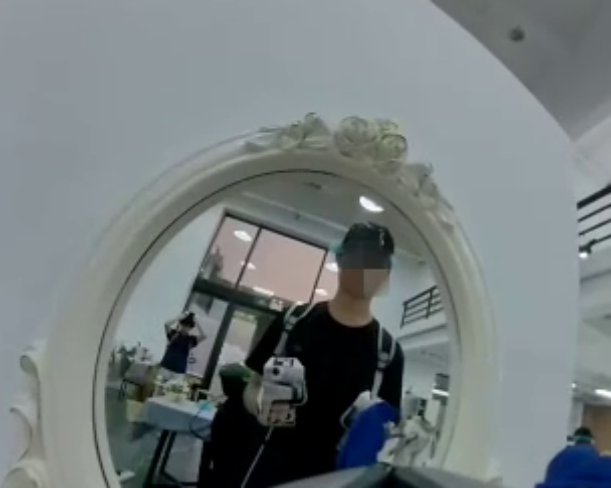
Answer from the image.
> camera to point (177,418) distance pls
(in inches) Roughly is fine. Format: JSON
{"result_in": 88}
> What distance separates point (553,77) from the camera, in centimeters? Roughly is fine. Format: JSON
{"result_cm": 303}
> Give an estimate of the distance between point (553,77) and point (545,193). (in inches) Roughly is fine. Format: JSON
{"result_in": 164}
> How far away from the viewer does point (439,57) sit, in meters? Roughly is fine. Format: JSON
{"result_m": 0.64}
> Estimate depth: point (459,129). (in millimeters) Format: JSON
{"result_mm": 541}
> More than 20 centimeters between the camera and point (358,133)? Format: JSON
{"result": true}
